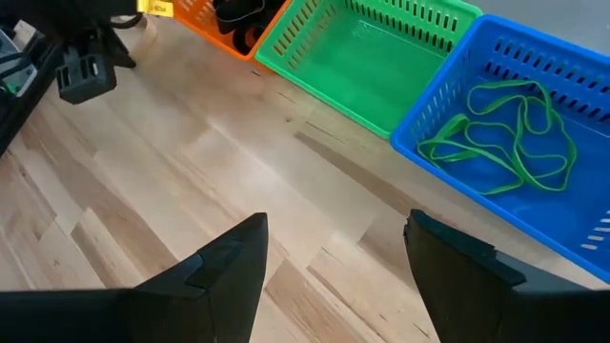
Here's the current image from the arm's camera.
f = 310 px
Input: How much left-right adjustment before the fingers are lined up with the blue basket located at (502,51) (inches)?
Output: right: 5.1 in
Input: What left-right and up-down translation of the end effector aligns it with the green basket located at (360,50), leaving depth alone (inches)?
Output: right: 1.5 in, up: 2.4 in
Input: on the wrist cam picture how far up or down is the blue basket located at (502,51) from where the fingers aim
In inches, please.
Output: up: 2.3 in
Input: How far in the gripper's pointing direction does the green basket located at (360,50) lie beyond the fingertips (inches)?
Output: 9.0 in
Input: How much does the wrist need to advance for the fingertips to be even with the blue basket located at (502,51) (inches)?
Output: 5.8 in
